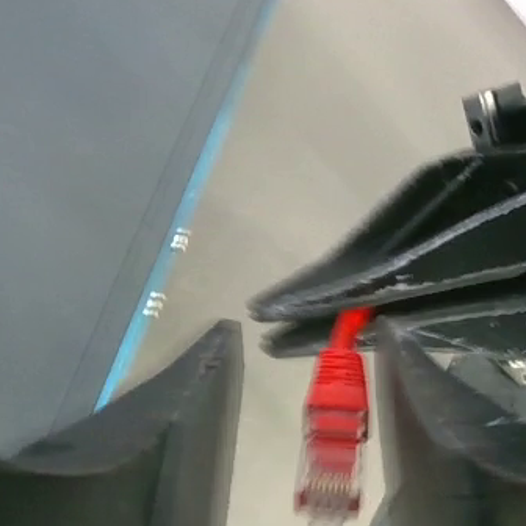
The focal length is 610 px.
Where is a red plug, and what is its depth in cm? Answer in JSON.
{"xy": [337, 406], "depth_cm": 13.2}
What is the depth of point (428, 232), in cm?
18.0
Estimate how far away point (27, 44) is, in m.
0.340
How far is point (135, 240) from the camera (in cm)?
34.5
